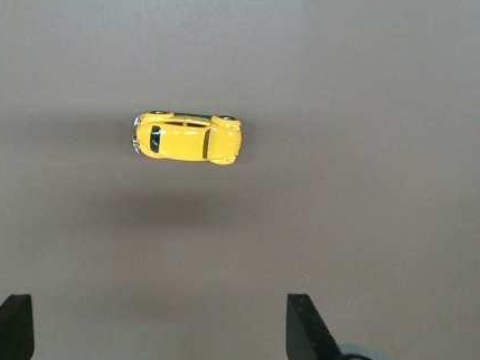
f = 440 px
Edge to edge, the yellow beetle car spans 4.6 centimeters.
End to end, the yellow beetle car spans about 10.8 centimeters.
The estimated depth of the yellow beetle car from the camera is 41.7 centimeters.
